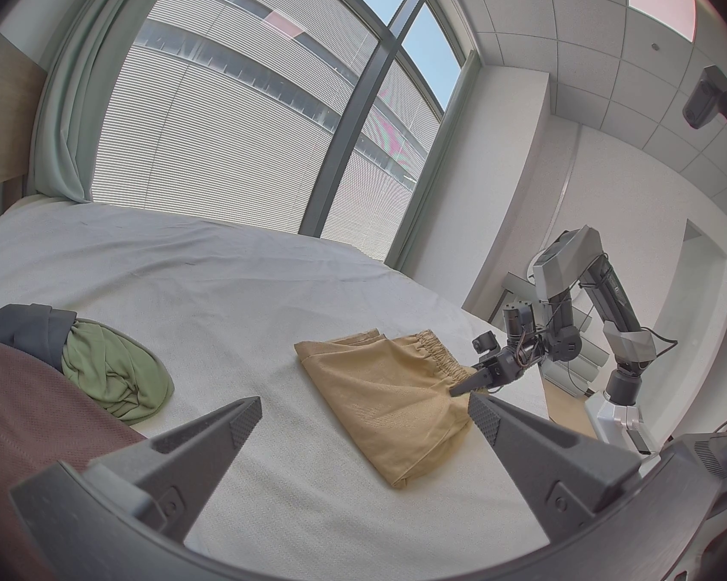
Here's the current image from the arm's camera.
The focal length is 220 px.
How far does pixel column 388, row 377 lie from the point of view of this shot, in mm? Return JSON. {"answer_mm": 336}
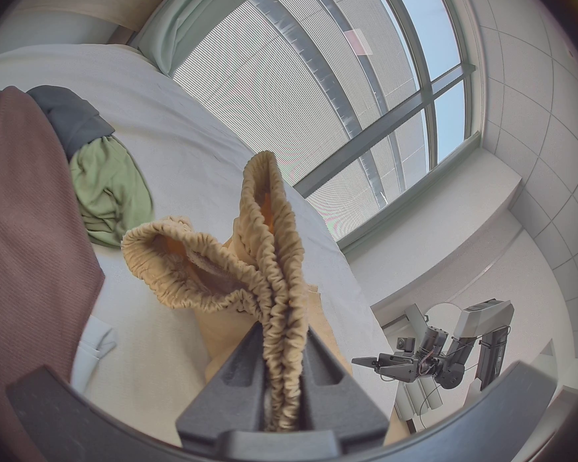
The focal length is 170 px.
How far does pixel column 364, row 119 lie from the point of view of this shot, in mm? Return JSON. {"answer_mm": 1262}
